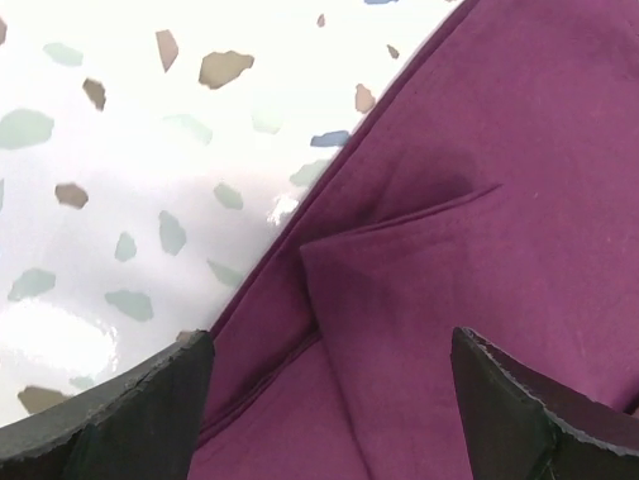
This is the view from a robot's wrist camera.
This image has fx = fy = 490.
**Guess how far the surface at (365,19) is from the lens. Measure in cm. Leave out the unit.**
18.7

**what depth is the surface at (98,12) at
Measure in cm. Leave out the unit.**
17.1

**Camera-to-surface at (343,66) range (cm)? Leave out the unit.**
18.8

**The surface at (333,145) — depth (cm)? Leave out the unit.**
19.0

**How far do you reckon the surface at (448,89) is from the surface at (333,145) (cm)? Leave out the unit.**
5.3

